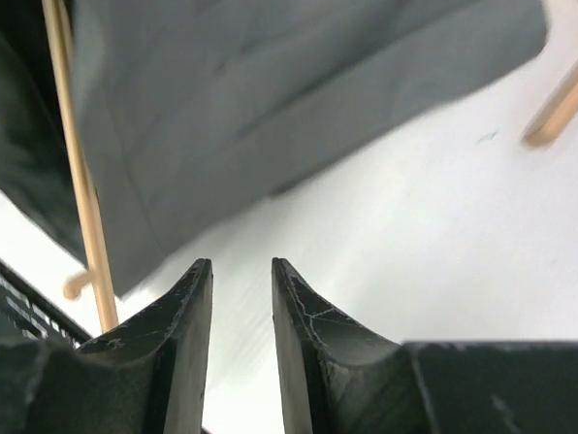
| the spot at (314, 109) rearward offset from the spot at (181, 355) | 9.5 inches. |
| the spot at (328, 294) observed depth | 12.5 inches. |
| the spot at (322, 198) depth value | 12.9 inches. |
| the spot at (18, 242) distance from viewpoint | 12.2 inches. |
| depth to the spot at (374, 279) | 12.7 inches. |
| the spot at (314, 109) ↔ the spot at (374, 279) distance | 5.3 inches. |
